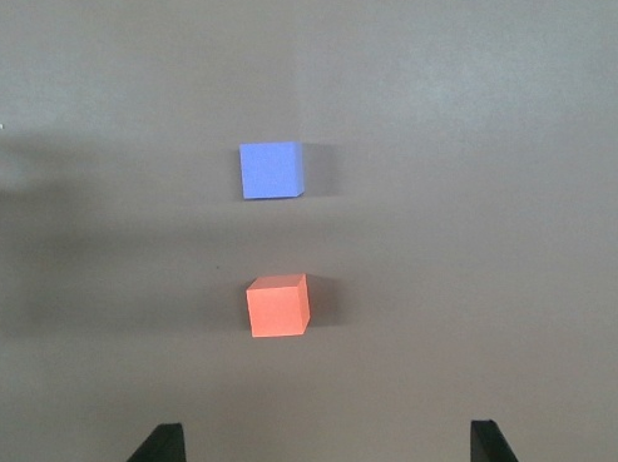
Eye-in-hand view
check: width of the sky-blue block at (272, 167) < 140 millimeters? yes
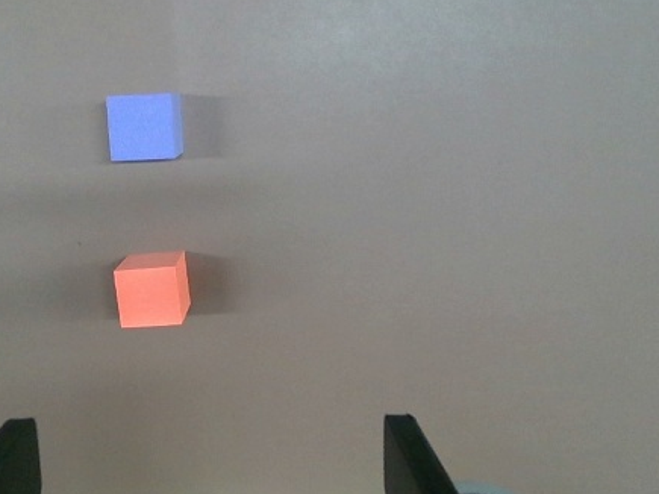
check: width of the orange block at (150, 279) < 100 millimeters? yes
